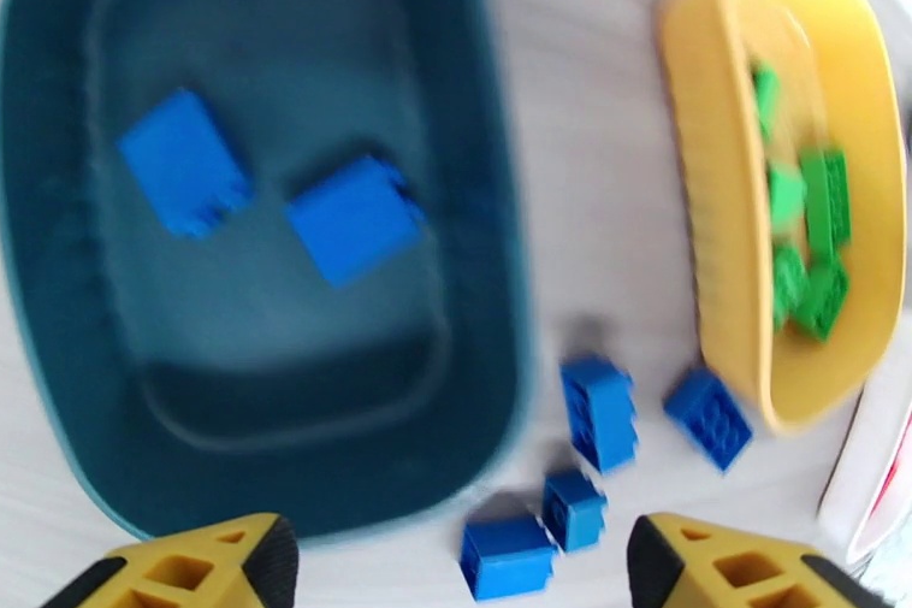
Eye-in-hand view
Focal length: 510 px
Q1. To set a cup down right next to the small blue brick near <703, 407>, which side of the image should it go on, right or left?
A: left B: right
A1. B

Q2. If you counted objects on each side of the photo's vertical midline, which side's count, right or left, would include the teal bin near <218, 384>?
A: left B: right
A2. A

